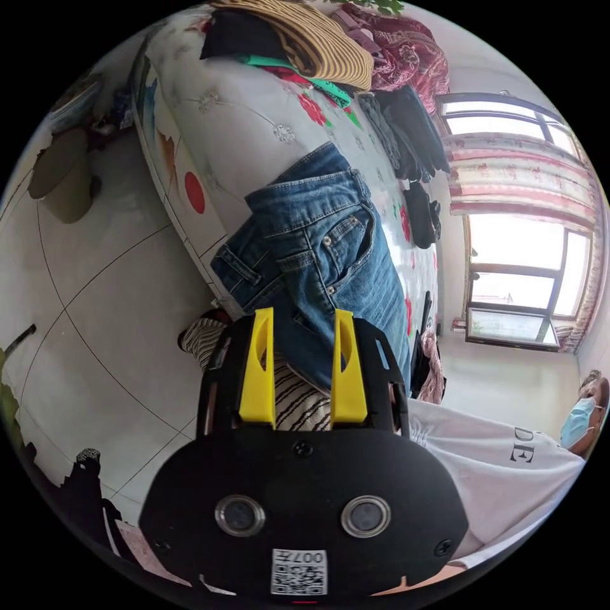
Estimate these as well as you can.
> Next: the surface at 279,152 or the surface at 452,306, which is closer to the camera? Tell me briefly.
The surface at 279,152 is closer.
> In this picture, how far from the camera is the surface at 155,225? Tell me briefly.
It's roughly 68.7cm from the lens.
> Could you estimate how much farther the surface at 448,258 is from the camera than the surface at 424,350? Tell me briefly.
Roughly 75.5cm.
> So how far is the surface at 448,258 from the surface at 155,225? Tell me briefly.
Close to 282.0cm.
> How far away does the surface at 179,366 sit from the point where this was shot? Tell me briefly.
The depth is 83.6cm.
